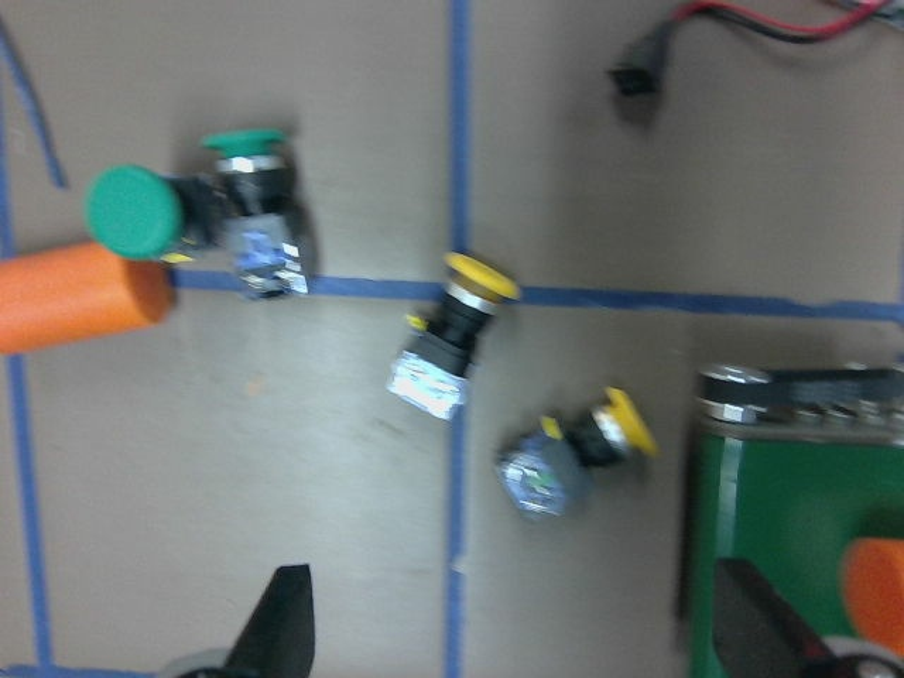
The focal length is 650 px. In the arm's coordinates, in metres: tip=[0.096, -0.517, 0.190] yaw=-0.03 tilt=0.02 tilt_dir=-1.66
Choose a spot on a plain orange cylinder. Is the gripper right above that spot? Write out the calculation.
Plain orange cylinder: at (76, 293)
Where the gripper would land: (481, 398)
Error right in the image ≈ -0.190 m
Error up in the image ≈ 0.064 m
Image right, in the arm's axes = (cos(yaw), sin(yaw)) = (cos(-0.03), sin(-0.03)) = (1.000, -0.030)
Image up, in the arm's axes = (-sin(yaw), cos(yaw)) = (0.030, 1.000)
Move = error right · image right + error up · image up = -0.190 · (1.000, -0.030) + 0.064 · (0.030, 1.000) = (-0.188, 0.070) m
New position = tip + move = (0.096, -0.517) + (-0.188, 0.070) = (-0.092, -0.447) m
Length of the move = √((-0.188)² + 0.070²) = 0.201 m
Lined up (within 0.02 m)? 0.201 ≥ 0.02, so no
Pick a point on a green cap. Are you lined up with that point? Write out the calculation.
Green cap: at (133, 211)
Where the gripper would land: (481, 398)
Error right in the image ≈ -0.143 m
Error up in the image ≈ 0.099 m
Image right, in the arm's axes = (cos(yaw), sin(yaw)) = (cos(-0.03), sin(-0.03)) = (1.000, -0.030)
Image up, in the arm's axes = (-sin(yaw), cos(yaw)) = (0.030, 1.000)
Move = error right · image right + error up · image up = -0.143 · (1.000, -0.030) + 0.099 · (0.030, 1.000) = (-0.140, 0.103) m
New position = tip + move = (0.096, -0.517) + (-0.140, 0.103) = (-0.044, -0.414) m
Length of the move = √((-0.140)² + 0.103²) = 0.174 m
Lined up (within 0.02 m)? 0.174 ≥ 0.02, so no
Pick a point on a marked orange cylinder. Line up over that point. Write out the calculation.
Marked orange cylinder: at (873, 561)
Where the gripper would land: (481, 398)
Error right in the image ≈ 0.170 m
Error up in the image ≈ -0.059 m
Image right, in the arm's axes = (cos(yaw), sin(yaw)) = (cos(-0.03), sin(-0.03)) = (1.000, -0.030)
Image up, in the arm's axes = (-sin(yaw), cos(yaw)) = (0.030, 1.000)
Move = error right · image right + error up · image up = 0.170 · (1.000, -0.030) + (-0.059) · (0.030, 1.000) = (0.168, -0.064) m
New position = tip + move = (0.096, -0.517) + (0.168, -0.064) = (0.264, -0.581) m
Length of the move = √(0.168² + (-0.064)²) = 0.180 m
Lined up already (within 0.02 m)? 0.180 ≥ 0.02, so no
